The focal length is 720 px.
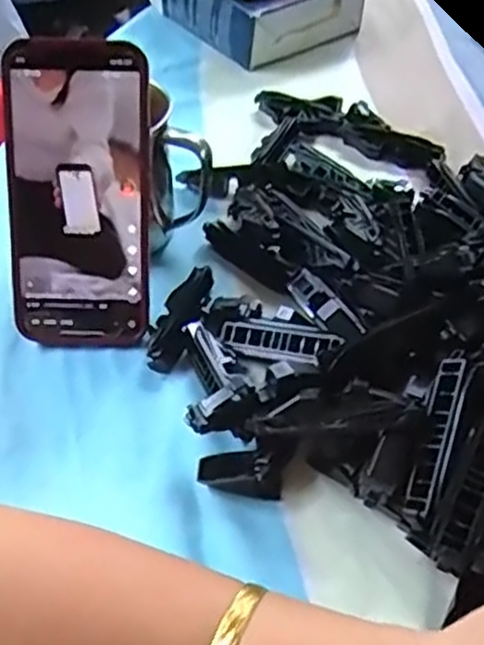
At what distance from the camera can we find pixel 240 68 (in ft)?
2.23

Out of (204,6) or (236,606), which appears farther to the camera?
(204,6)

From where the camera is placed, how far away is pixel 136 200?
0.40 meters

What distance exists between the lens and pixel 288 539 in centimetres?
32.7

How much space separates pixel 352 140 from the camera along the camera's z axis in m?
0.57

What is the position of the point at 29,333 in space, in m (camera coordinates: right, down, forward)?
(-0.123, 0.007, 0.412)

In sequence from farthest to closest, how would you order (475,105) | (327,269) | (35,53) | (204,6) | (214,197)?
(204,6) → (475,105) → (214,197) → (327,269) → (35,53)

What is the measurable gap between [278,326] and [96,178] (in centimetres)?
12.8

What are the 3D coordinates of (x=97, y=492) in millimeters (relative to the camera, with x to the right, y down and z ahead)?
(-71, 84, 345)

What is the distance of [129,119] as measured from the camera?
38.9 cm

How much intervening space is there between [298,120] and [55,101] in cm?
24.2

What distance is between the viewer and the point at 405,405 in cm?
31.9

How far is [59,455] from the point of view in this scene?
36.3 cm

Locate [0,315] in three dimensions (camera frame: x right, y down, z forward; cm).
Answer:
(-15.1, -0.5, 44.6)

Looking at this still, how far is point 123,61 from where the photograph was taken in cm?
38.8

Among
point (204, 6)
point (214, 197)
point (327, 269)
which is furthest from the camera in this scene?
point (204, 6)

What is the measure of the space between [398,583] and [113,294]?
21.6 cm

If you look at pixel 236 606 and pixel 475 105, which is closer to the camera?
pixel 236 606

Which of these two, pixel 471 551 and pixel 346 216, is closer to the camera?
pixel 471 551

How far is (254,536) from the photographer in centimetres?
32.7

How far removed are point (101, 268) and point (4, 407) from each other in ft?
0.31

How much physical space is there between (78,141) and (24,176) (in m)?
0.04

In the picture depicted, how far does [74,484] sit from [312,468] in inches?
4.68
